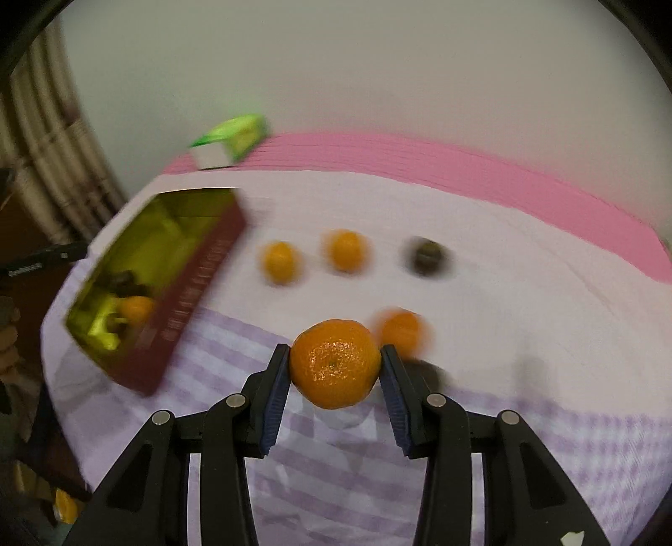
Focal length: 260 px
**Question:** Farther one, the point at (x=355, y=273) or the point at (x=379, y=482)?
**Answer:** The point at (x=355, y=273).

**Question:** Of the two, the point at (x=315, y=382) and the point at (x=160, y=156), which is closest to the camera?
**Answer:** The point at (x=315, y=382).

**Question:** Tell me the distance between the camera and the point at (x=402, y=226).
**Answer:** 0.262 meters.

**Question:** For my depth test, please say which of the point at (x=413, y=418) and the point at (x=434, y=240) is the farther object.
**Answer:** The point at (x=434, y=240).

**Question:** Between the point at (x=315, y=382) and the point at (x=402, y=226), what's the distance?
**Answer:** 0.210 meters.

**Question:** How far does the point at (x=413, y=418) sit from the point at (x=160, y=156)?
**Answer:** 0.900 meters.

